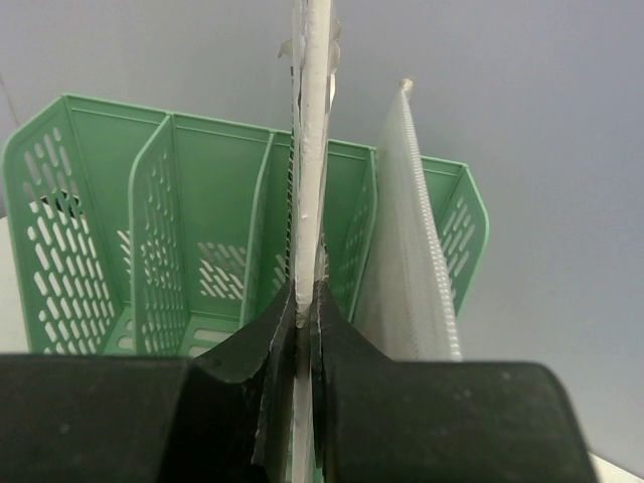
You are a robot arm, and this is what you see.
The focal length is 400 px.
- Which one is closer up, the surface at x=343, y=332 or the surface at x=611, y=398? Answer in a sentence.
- Between the surface at x=343, y=332 and the surface at x=611, y=398, the one closer to the camera is the surface at x=343, y=332.
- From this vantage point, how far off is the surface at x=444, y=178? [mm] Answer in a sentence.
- The range from the camera to the surface at x=444, y=178 is 328 millimeters.
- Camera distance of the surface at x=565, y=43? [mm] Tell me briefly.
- The depth at the surface at x=565, y=43 is 257 millimeters.
